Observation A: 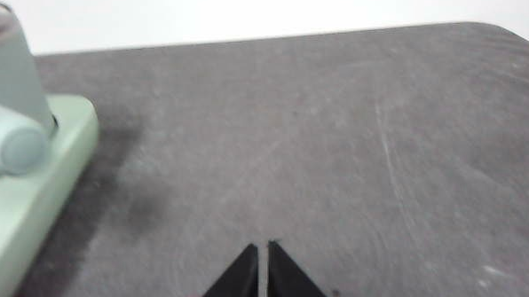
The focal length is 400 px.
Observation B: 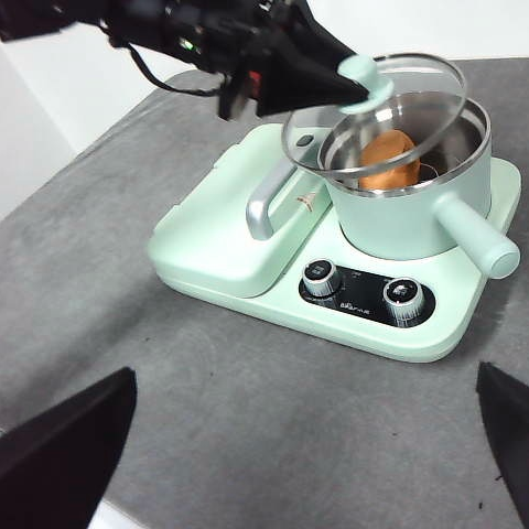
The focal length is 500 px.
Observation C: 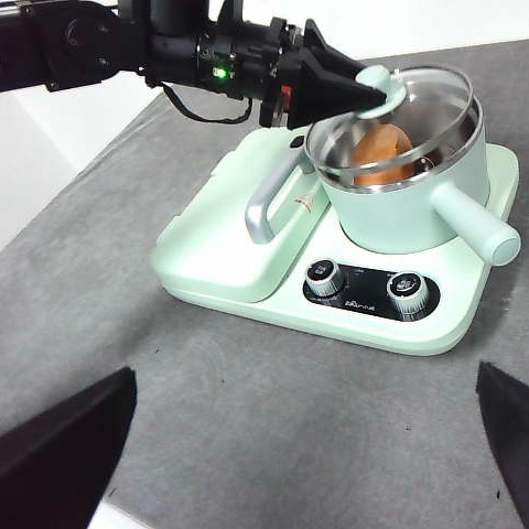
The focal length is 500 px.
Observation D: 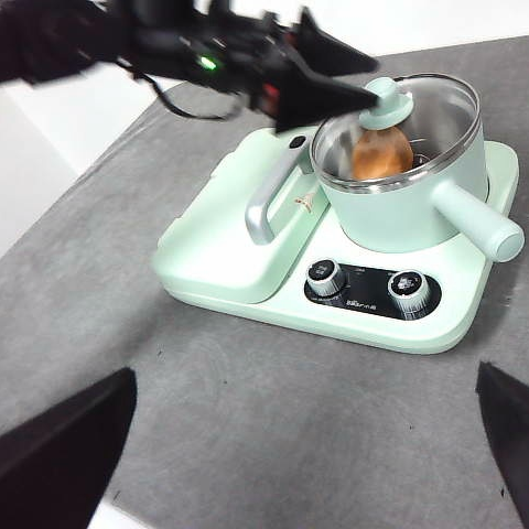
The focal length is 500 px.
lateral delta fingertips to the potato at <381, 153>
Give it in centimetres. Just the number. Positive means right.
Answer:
6.7
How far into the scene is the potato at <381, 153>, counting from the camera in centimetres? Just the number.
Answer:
45.0
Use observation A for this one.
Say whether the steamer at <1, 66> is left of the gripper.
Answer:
Yes.
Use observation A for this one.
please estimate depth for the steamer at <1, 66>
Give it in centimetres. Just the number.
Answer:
26.3
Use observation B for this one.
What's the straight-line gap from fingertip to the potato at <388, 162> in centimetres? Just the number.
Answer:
33.2
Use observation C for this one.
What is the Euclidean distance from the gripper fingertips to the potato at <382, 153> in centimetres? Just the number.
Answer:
35.6
